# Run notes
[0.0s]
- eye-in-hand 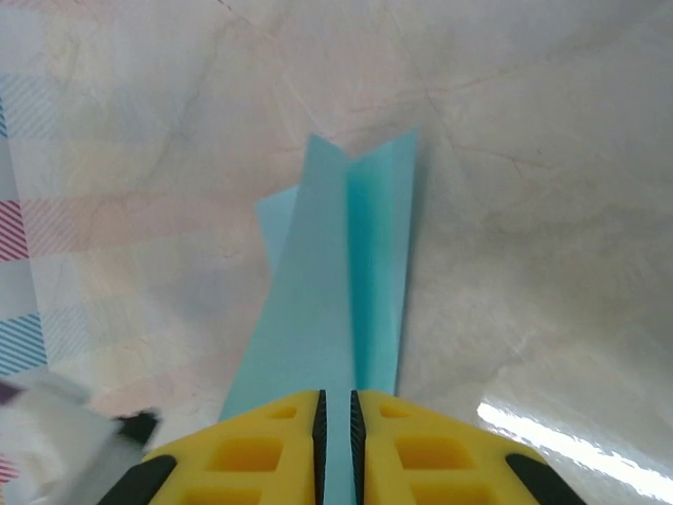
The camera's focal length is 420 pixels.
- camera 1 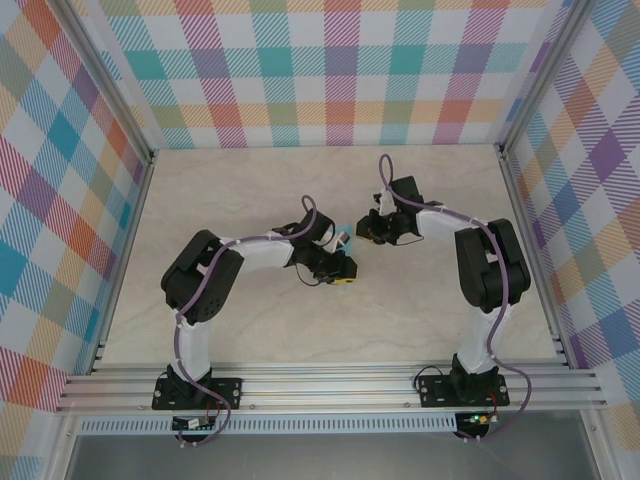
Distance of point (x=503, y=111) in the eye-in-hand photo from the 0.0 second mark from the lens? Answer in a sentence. Along the camera's viewing axis, point (x=503, y=111) in the eye-in-hand photo from the 0.0 second mark is 10.5 centimetres out.
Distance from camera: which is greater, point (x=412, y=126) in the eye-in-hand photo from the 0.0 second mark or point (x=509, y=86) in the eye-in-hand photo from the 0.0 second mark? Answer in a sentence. Between point (x=412, y=126) in the eye-in-hand photo from the 0.0 second mark and point (x=509, y=86) in the eye-in-hand photo from the 0.0 second mark, the greater distance from the camera belongs to point (x=412, y=126) in the eye-in-hand photo from the 0.0 second mark.
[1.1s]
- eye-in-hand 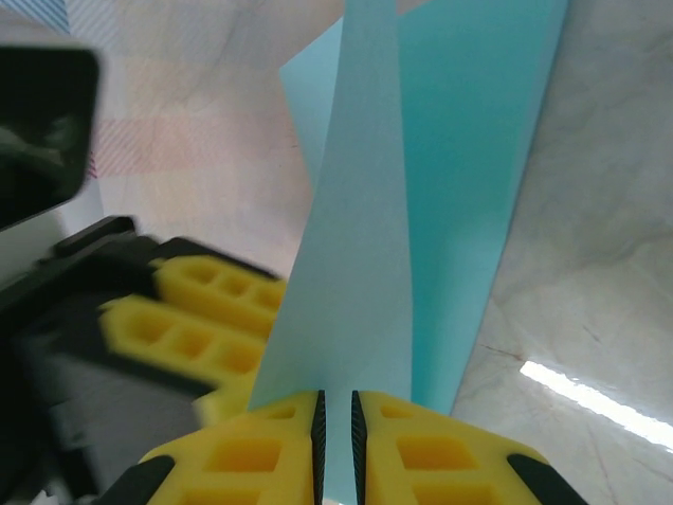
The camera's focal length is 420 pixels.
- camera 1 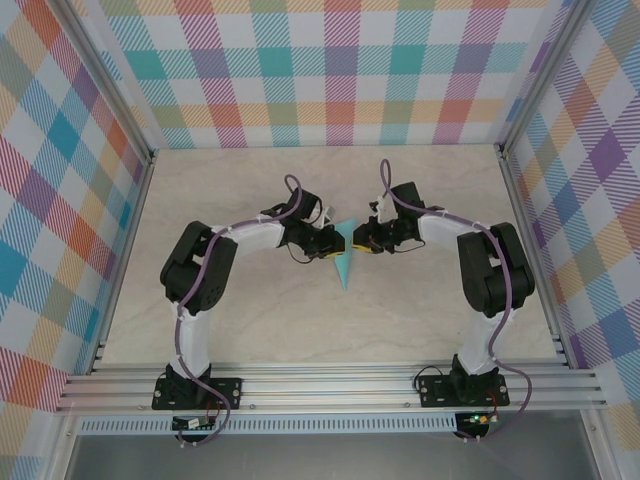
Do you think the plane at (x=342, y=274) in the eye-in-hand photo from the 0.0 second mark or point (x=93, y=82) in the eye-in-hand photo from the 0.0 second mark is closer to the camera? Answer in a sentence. For the plane at (x=342, y=274) in the eye-in-hand photo from the 0.0 second mark versus point (x=93, y=82) in the eye-in-hand photo from the 0.0 second mark, closer to the camera is the plane at (x=342, y=274) in the eye-in-hand photo from the 0.0 second mark.
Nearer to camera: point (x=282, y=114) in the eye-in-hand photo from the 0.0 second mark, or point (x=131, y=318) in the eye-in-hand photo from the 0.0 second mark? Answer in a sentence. Of point (x=282, y=114) in the eye-in-hand photo from the 0.0 second mark and point (x=131, y=318) in the eye-in-hand photo from the 0.0 second mark, the lower depth value goes to point (x=282, y=114) in the eye-in-hand photo from the 0.0 second mark.
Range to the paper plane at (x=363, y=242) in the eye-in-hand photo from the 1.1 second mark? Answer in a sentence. The range from the camera to the paper plane at (x=363, y=242) in the eye-in-hand photo from the 1.1 second mark is 9.3 centimetres.
